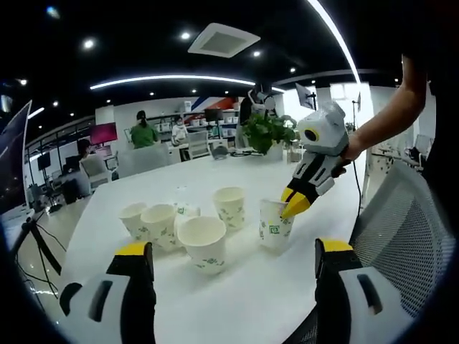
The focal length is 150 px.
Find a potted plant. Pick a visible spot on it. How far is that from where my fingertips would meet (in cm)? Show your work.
Where the fingertips would meet: at (229, 230), depth: about 12.4 cm
Potted plant: at (265, 132), depth: about 80.9 cm
Ahead = object depth - fingertip depth = 80.9 - 12.4 = 68.5 cm
Right of the fingertips: about 18.5 cm
Down from the fingertips: about -27.0 cm
Total distance = sqrt(ahead^2 + right^2 + down^2) = sqrt(68.5^2 + 18.5^2 + (-27.0)^2) = 75.9 cm
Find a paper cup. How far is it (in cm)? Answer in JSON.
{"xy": [201, 234], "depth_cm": 23.1}
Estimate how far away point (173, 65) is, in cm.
289.2
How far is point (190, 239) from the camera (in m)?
0.213
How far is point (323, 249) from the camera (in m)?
0.070
